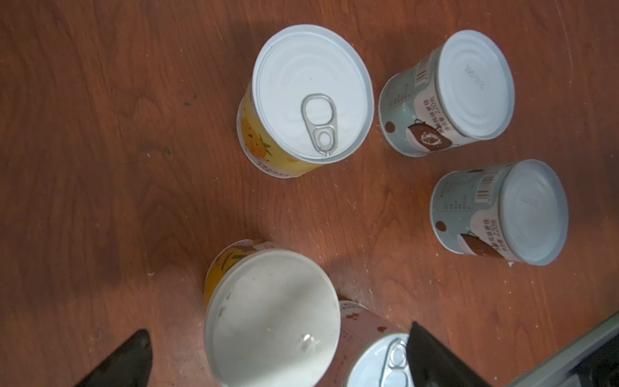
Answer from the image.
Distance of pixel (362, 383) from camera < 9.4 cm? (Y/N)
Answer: N
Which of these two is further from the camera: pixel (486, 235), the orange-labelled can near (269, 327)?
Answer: pixel (486, 235)
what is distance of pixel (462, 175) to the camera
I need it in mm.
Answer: 251 mm
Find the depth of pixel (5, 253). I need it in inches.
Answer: 5.2 in
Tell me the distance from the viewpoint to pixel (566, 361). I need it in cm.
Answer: 32.6 cm
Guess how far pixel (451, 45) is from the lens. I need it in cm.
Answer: 19.3 cm
